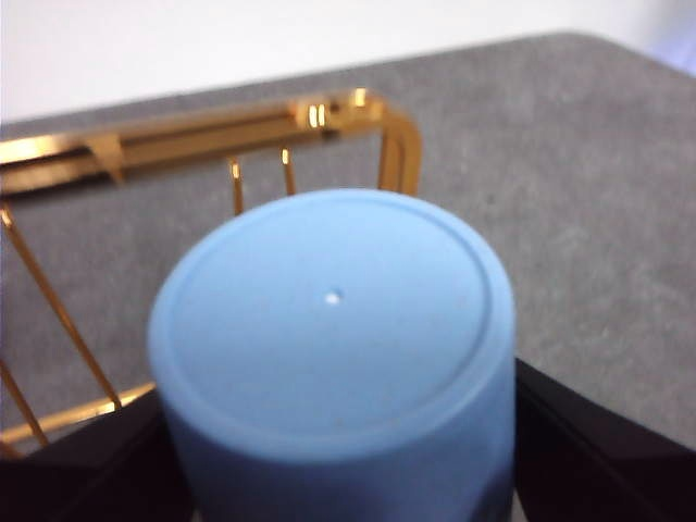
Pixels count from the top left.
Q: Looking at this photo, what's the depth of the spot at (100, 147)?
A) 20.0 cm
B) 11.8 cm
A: B
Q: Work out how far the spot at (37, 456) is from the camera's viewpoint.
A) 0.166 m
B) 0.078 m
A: B
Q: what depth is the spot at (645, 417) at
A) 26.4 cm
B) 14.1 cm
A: A
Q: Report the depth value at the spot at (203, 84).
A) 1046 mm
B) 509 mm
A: B
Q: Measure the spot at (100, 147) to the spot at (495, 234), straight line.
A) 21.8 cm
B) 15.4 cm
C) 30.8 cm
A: C
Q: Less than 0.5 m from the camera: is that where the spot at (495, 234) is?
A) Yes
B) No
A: A
